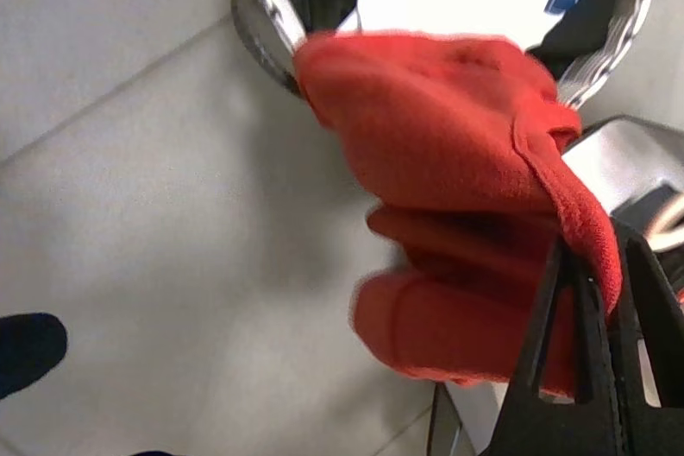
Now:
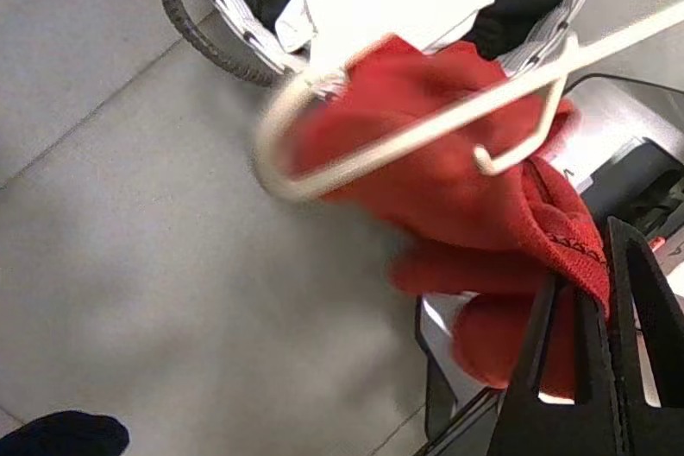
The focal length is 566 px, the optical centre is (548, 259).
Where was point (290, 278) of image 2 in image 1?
[287, 288]
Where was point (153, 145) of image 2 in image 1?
[156, 142]
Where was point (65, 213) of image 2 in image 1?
[54, 205]
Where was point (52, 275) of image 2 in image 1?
[33, 269]
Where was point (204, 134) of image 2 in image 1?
[212, 135]
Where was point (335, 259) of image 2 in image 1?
[335, 272]
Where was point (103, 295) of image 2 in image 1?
[86, 293]
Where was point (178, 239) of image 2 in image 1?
[173, 241]
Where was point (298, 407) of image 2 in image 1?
[283, 420]
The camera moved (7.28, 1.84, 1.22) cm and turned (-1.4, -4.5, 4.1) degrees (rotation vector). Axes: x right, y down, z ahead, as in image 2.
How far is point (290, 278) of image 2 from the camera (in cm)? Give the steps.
Same point in image 1: (287, 288)
Lens distortion: small
With the camera's turn undone = (287, 288) rotated by (1.4, 4.5, -4.1) degrees = (342, 290)
Parallax in x = 342 − 290 = 52 px
Pixels from centre = 342 − 548 = -206 px
Depth = (focal length × move right − pixels from centre × move ahead) ÷ parallax = (566 × 7.28 − (-206) × 1.22) ÷ 52 = (4120.48 − (-251.32)) ÷ 52 = 4371.8 ÷ 52 = 84.1 cm
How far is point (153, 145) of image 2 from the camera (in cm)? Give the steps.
Same point in image 1: (156, 142)
Lens distortion: small
With the camera's turn undone = (156, 142) rotated by (1.4, 4.5, -4.1) degrees = (210, 159)
Parallax in x = 210 − 153 = 57 px
Pixels from centre = 210 − 548 = -338 px
Depth = (focal length × move right − pixels from centre × move ahead) ÷ parallax = (566 × 7.28 − (-338) × 1.22) ÷ 57 = (4120.48 − (-412.36)) ÷ 57 = 4532.84 ÷ 57 = 79.5 cm
